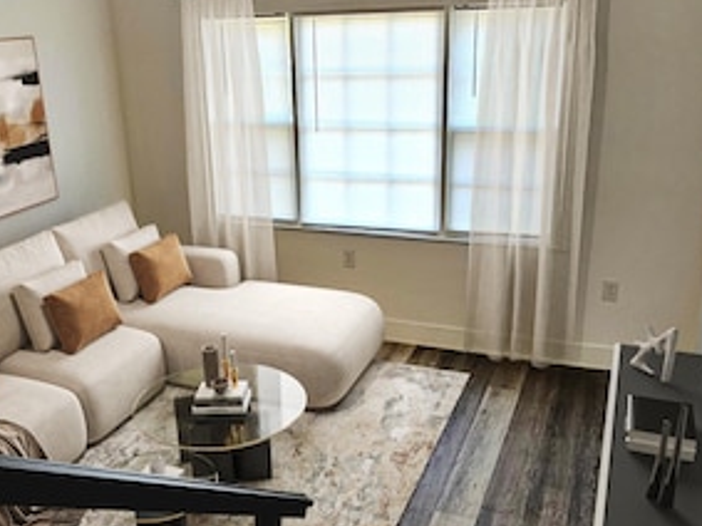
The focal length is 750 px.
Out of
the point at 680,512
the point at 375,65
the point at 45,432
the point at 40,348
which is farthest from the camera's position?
the point at 375,65

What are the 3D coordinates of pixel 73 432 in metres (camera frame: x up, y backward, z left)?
(-0.79, -3.41, 1.30)

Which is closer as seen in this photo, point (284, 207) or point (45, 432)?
point (45, 432)

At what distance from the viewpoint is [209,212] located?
509cm

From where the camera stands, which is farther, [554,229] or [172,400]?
[554,229]

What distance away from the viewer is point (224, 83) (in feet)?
15.7

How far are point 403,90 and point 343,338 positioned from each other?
157 centimetres

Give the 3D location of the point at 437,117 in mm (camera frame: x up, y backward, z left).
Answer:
(858, -4507, -498)

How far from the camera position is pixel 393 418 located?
157 inches

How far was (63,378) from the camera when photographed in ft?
11.8

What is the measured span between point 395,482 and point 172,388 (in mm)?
1171

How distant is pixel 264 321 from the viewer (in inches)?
163

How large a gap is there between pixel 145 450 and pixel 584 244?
8.65ft

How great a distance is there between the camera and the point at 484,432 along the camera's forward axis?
3.87m

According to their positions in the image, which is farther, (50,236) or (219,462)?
(50,236)

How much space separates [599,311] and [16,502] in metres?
4.08

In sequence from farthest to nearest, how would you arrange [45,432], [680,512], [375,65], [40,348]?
[375,65]
[40,348]
[45,432]
[680,512]

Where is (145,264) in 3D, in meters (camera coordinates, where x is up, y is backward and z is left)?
(-0.01, -4.44, 1.25)

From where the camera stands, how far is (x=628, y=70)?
13.2 feet

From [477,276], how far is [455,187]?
0.56 m

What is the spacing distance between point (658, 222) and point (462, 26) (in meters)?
1.52

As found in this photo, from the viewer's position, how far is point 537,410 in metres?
4.09

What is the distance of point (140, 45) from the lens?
5054 millimetres
